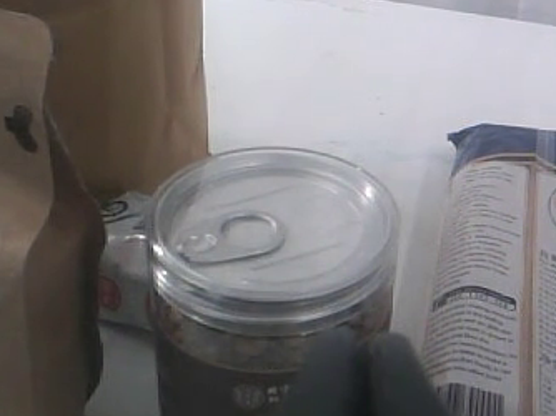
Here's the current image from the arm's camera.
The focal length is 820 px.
Input: Distance to the long packet near (541, 293) exceeds distance to the small dark jar near (268, 328) by how much?
Output: 12.8 cm
Input: distance the small dark jar near (268, 328) and the long packet near (541, 293)
Output: 17.8 cm
Input: Point (17, 272) further away than point (533, 69)? Yes or no?
Output: no
Input: i need the depth for point (298, 408)
Output: 9.3 cm
